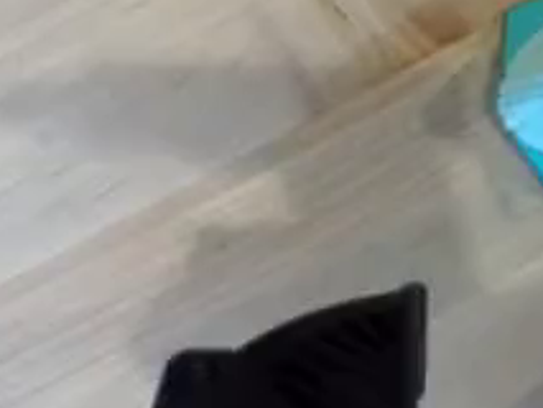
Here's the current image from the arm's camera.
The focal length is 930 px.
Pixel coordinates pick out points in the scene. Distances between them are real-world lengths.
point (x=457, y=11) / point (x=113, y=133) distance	13.8 cm
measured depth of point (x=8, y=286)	35.7 cm
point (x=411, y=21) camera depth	35.9 cm
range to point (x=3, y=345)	35.7 cm
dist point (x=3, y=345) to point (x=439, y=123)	18.2 cm
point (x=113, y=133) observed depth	35.7 cm
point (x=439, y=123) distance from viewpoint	36.0 cm
